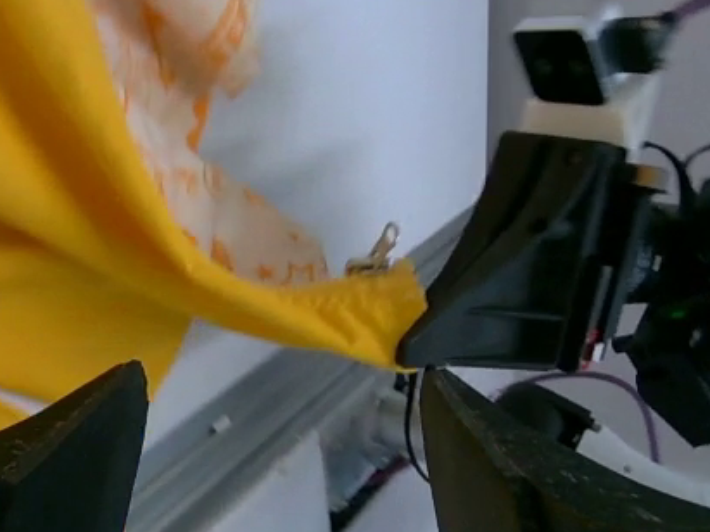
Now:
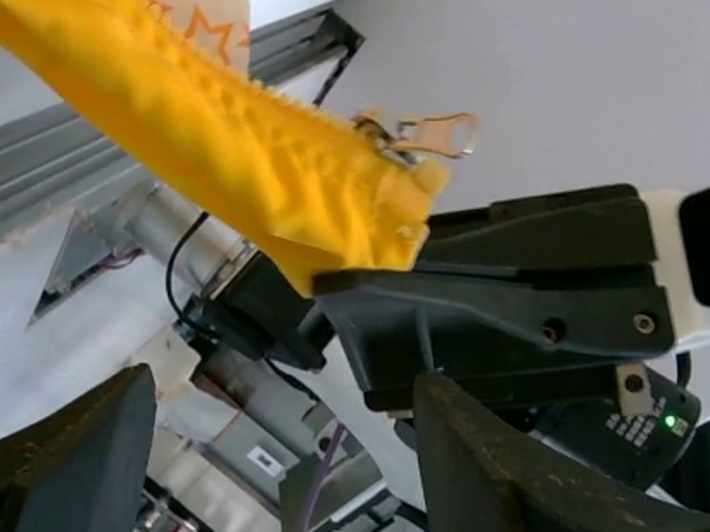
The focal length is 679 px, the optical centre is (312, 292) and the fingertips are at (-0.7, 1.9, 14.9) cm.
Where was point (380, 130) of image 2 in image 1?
[362, 266]
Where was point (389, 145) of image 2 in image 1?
[372, 268]
